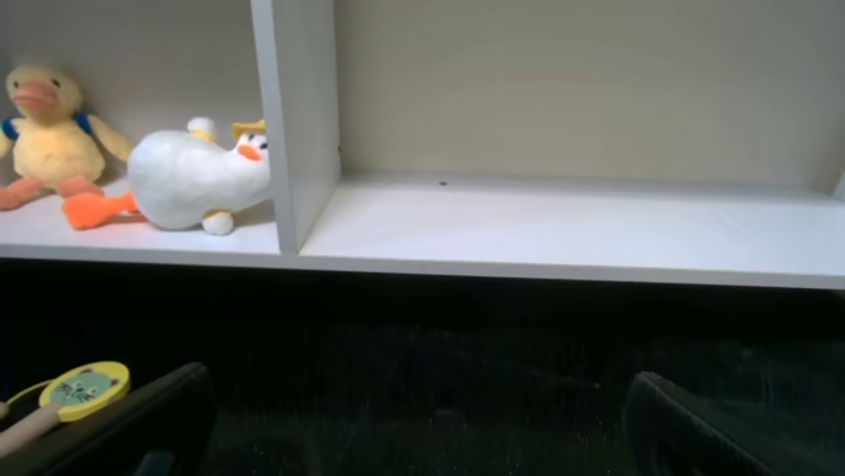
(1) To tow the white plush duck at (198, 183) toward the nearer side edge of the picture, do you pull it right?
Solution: no
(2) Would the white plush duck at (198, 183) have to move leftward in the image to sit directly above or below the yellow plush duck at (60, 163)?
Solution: yes
